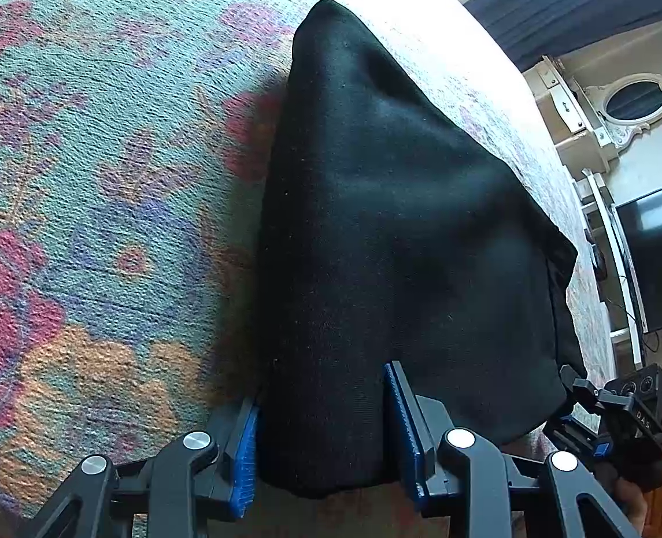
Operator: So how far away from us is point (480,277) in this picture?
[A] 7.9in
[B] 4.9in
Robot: [A]
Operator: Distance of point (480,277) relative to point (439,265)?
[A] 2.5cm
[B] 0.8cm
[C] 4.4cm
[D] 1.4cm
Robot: [C]
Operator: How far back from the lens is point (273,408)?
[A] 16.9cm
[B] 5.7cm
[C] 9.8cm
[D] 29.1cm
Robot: [C]
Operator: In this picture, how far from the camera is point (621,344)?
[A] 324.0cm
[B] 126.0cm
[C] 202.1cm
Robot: [B]
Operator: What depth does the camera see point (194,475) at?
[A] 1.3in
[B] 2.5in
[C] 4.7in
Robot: [B]
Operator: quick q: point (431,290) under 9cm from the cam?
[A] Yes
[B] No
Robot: [B]
